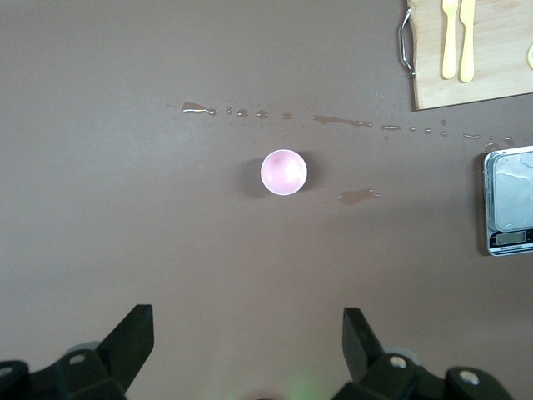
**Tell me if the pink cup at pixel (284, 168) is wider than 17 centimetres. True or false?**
False.

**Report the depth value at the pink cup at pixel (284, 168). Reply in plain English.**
Maybe 60.1 centimetres.

